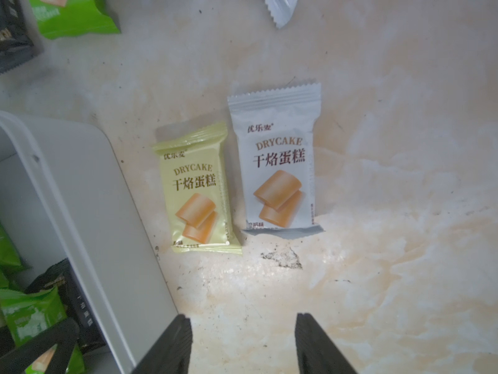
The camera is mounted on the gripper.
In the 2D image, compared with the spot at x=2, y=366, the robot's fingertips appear higher.
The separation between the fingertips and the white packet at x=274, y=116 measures 10.1cm.
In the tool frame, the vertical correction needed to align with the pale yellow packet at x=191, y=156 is 4.8cm up.
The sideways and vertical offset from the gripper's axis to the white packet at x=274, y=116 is 1.7cm right and 7.1cm up.
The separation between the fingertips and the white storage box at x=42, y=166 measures 12.9cm.
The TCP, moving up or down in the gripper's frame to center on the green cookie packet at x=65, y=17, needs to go 12.2cm up.
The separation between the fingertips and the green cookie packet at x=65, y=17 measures 19.5cm.
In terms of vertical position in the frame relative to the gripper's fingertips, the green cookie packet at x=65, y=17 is further up.
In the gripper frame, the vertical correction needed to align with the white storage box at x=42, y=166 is 5.0cm up.
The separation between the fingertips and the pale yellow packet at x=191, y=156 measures 9.1cm.
